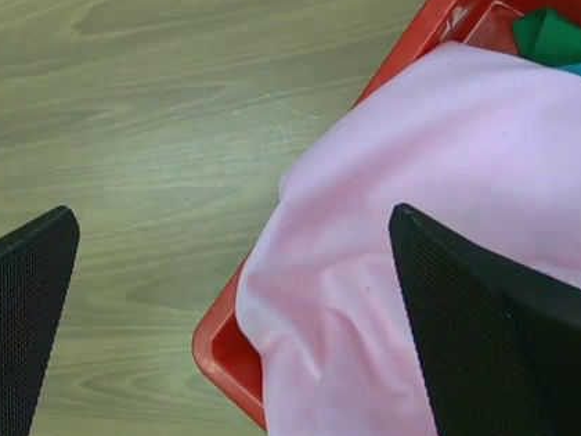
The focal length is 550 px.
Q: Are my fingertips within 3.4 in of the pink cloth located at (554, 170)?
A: no
